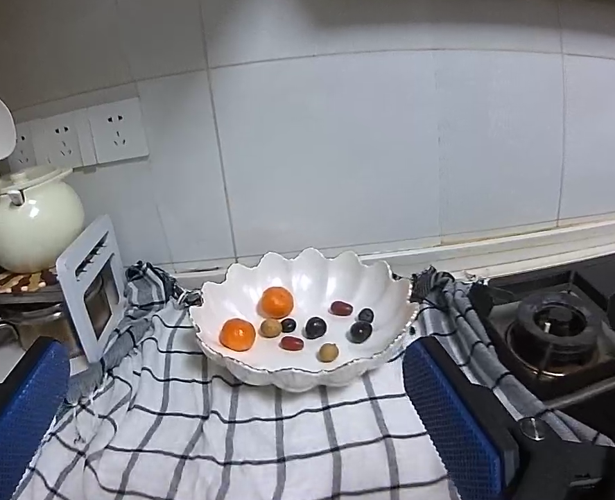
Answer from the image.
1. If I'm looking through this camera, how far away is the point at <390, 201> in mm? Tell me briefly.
Somewhere near 655 millimeters.
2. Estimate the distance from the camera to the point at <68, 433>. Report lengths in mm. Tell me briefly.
About 395 millimeters.
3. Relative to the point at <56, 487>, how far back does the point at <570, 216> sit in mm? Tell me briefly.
By about 374 millimeters.
